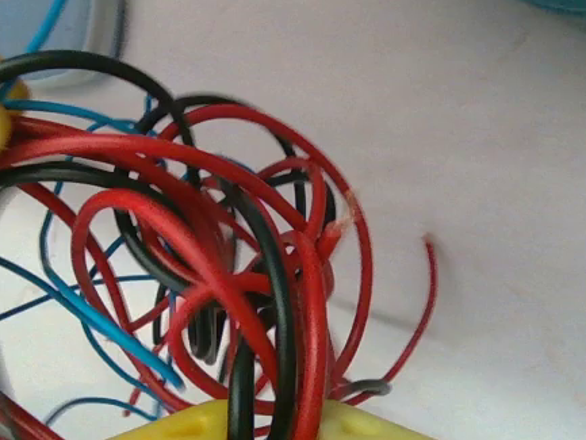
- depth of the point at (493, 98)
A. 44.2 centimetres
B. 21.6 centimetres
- B
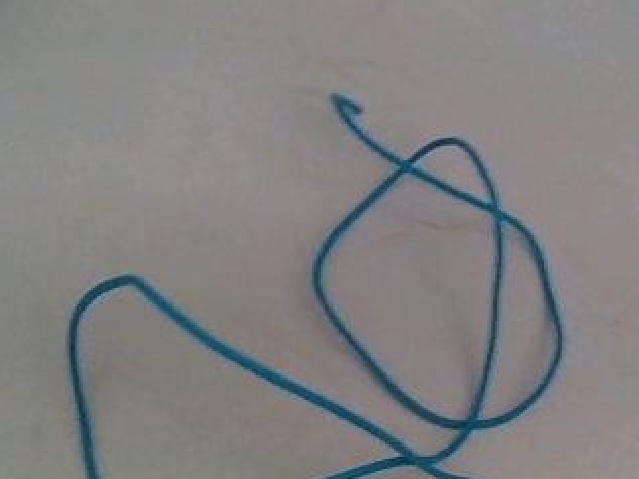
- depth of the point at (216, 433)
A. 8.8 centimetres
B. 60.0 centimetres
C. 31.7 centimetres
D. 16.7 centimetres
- D
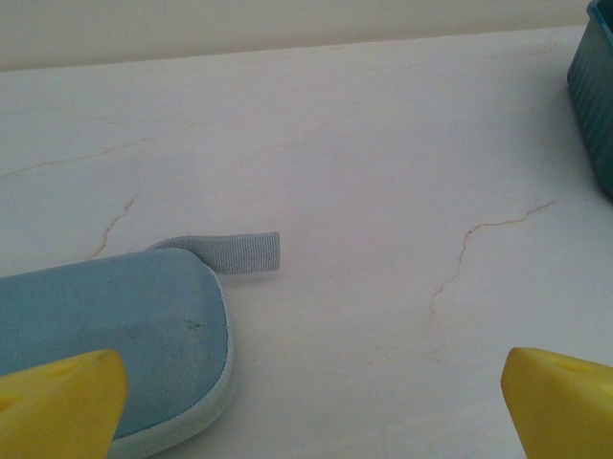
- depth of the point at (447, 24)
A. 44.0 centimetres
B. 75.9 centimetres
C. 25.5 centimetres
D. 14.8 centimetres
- A
